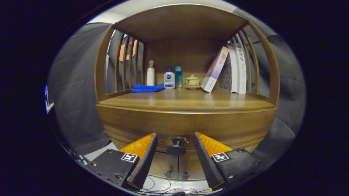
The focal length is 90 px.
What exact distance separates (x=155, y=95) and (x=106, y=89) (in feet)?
3.215

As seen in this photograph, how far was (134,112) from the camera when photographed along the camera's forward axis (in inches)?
6.57

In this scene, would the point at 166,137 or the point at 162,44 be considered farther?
the point at 162,44

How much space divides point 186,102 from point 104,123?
0.269 meters

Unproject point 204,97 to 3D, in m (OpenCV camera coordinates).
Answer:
(0.074, -0.004, 0.232)

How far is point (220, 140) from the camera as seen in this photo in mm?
154

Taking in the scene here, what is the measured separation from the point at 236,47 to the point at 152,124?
1.474ft

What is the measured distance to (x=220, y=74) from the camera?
0.437m

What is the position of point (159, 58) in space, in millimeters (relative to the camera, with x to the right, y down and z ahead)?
(-111, -289, 474)

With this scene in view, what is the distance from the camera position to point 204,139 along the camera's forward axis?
0.384 feet

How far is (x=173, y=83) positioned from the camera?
1.517 feet

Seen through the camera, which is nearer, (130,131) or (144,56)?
(130,131)

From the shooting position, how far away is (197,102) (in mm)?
195

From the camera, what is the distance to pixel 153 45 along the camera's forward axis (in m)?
0.450

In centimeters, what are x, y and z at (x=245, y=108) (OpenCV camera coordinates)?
(14.0, 2.2, 13.8)

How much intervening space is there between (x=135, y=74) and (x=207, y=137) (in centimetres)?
46.6

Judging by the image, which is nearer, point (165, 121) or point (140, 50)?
point (165, 121)

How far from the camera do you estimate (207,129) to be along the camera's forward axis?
0.151 metres

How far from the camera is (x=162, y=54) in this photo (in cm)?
46.5

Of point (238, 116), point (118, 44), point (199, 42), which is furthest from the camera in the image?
point (199, 42)

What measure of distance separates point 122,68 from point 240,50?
21.03 inches

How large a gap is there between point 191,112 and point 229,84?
0.947 feet

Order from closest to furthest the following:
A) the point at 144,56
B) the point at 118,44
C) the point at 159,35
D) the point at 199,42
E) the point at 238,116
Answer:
the point at 238,116, the point at 118,44, the point at 159,35, the point at 199,42, the point at 144,56
